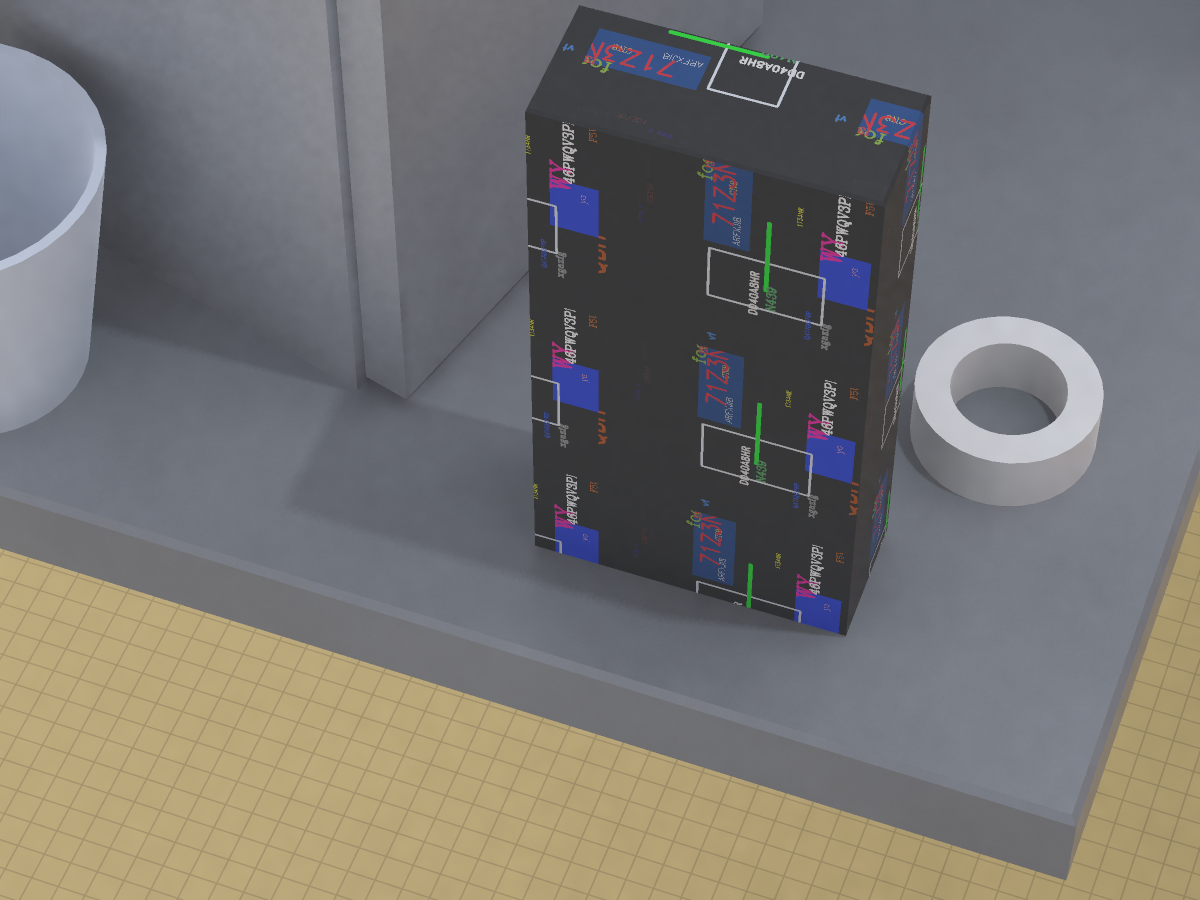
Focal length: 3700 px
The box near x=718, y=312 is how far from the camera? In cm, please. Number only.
89.2

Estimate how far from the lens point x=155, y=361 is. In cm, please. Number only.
103.5

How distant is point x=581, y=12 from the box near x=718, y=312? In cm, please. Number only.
7.9

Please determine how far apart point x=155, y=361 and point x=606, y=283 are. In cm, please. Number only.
18.6

